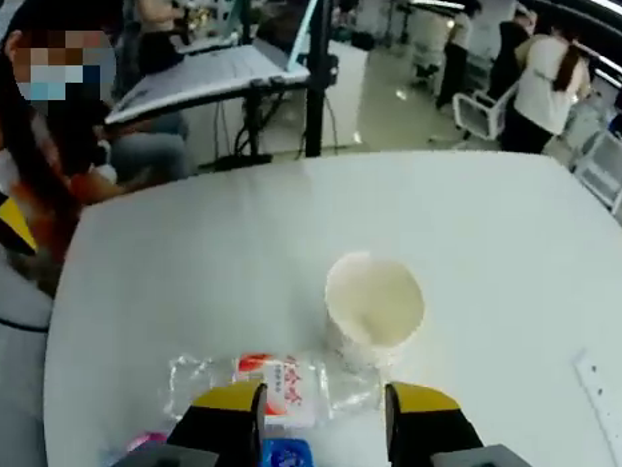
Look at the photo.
the point at (527, 263) vs the point at (341, 435) nearer: The point at (341, 435)
camera range to the point at (469, 88): 253cm
the point at (271, 396) camera distance: 15cm
dist the point at (341, 435) to the point at (527, 263): 33cm
estimated depth of the point at (291, 18): 29cm
closer: the point at (192, 308) or the point at (236, 248): The point at (192, 308)
